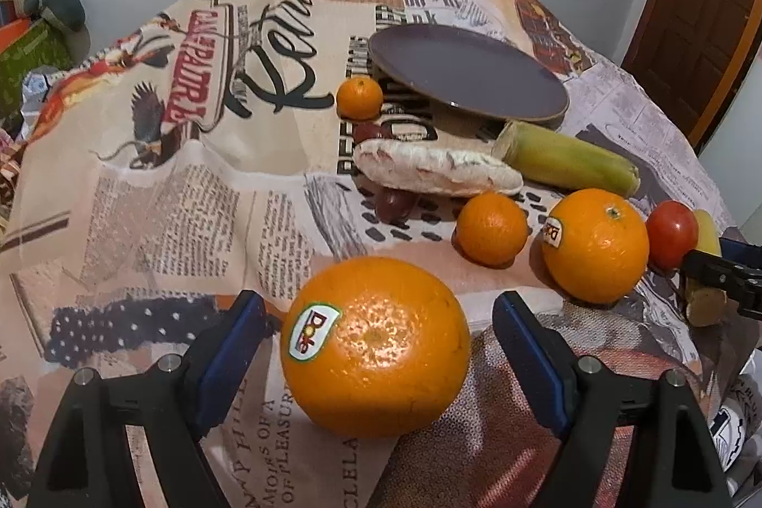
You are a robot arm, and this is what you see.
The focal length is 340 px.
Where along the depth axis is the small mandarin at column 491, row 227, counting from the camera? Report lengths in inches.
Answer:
It's 6 inches away.
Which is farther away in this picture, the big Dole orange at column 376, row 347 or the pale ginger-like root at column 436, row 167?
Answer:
The pale ginger-like root sits farther back.
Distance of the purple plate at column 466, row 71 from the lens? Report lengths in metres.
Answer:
I'd estimate 0.30 metres.
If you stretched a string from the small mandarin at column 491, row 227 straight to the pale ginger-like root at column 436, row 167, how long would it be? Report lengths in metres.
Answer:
0.04 metres
